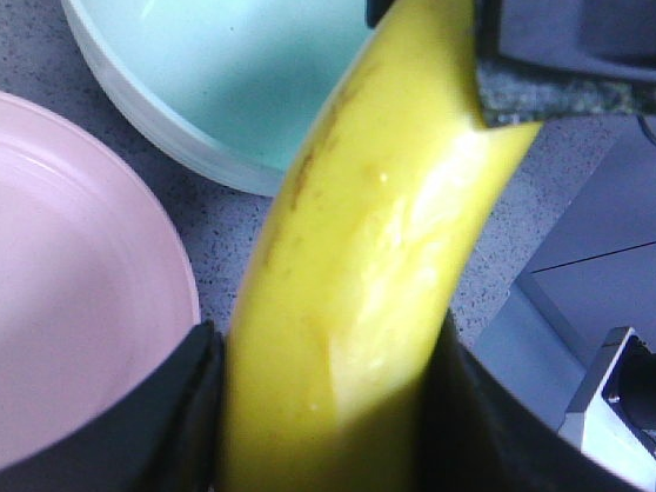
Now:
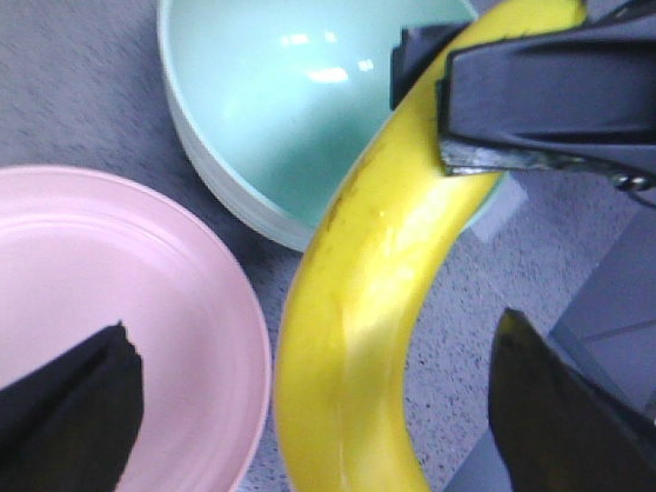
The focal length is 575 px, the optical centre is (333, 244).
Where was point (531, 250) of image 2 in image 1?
hidden
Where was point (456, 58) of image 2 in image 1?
out of view
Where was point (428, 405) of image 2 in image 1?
hidden
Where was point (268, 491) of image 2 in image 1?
hidden
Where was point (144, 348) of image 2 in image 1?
[40, 305]
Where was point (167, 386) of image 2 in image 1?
[72, 349]
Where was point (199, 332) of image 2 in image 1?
[111, 284]
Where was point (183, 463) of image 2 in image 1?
hidden
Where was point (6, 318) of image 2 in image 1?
out of view
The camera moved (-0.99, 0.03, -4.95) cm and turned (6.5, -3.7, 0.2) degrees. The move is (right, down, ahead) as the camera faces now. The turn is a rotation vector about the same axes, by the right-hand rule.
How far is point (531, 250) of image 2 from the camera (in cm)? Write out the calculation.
In image 1: hidden, so can't triangulate
Depth: about 43.4 cm
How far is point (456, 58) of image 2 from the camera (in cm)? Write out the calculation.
In image 1: out of view, so can't triangulate
Depth: about 14.7 cm
